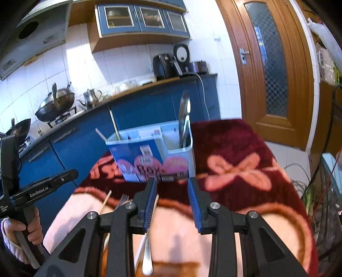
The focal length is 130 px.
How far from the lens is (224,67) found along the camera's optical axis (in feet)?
3.855

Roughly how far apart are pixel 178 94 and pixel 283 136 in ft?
3.918

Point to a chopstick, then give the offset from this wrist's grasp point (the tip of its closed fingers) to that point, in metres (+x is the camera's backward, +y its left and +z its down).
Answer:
[105,202], offset (-0.129, 0.154, 0.091)

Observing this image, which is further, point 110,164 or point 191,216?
point 110,164

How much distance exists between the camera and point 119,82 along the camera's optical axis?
3.585ft

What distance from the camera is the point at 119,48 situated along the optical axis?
3.134 feet

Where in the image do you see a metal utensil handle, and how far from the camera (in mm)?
[147,251], 152 mm

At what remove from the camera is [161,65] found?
105.8 cm

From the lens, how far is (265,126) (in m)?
1.151

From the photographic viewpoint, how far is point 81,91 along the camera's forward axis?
859mm

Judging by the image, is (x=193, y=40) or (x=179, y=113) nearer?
(x=179, y=113)

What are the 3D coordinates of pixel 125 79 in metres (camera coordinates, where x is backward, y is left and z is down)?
(-1.124, 0.457, -0.681)

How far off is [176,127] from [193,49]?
1548mm

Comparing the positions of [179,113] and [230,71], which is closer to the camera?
[179,113]

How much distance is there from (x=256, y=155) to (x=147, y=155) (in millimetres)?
266

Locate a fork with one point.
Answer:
[122,200]

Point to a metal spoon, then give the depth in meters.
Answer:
(185, 119), 0.269 meters

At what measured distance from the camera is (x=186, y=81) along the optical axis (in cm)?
100.9

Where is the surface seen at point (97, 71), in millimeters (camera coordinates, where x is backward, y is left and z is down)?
(-904, 677, -699)

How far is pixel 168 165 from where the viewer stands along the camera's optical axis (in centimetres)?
26.4

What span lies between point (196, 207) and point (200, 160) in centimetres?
26.1

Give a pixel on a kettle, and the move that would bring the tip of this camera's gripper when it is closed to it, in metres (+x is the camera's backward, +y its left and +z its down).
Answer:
(92,97), offset (-0.741, 0.647, -0.451)
